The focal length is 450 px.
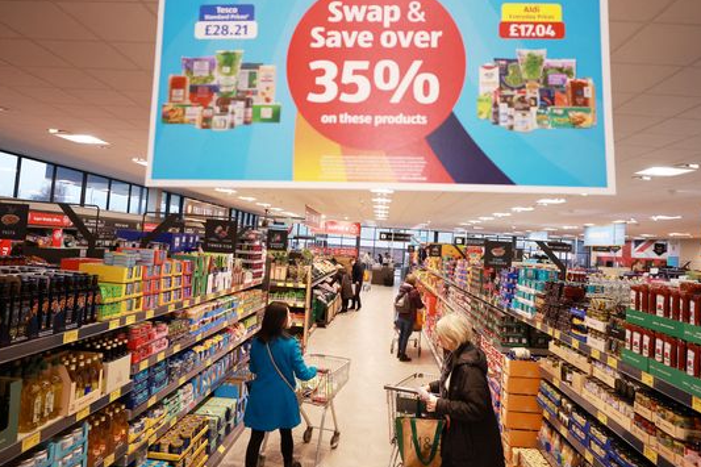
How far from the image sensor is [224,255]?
5.30 metres

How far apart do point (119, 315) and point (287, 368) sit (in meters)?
1.46

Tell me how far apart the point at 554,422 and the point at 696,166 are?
253 inches

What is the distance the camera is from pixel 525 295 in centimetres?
464

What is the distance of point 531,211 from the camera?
16568 mm

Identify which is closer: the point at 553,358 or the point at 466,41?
the point at 466,41

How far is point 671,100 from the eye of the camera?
4.56 meters

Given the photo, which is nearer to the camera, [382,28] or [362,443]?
[382,28]

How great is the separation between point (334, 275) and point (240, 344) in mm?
9165

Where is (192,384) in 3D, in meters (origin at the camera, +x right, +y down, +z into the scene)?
(-1.54, 1.47, 4.47)

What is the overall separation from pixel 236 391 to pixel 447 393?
283cm

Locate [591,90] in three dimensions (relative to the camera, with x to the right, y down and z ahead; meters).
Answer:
(0.70, -0.42, 1.28)

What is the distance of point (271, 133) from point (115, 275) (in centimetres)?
220

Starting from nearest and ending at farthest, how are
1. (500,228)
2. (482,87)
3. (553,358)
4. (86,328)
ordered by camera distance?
(482,87) < (86,328) < (553,358) < (500,228)

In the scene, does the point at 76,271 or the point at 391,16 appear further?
the point at 76,271

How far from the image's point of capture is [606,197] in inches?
462

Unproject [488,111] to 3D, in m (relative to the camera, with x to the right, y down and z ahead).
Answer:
(0.41, -0.37, 1.32)

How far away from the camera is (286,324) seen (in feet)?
13.2

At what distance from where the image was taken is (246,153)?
4.47ft

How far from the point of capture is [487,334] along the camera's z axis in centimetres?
595

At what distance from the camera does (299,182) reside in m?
1.32

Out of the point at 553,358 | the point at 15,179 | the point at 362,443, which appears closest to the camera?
the point at 553,358

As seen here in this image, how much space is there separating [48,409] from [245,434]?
126 inches
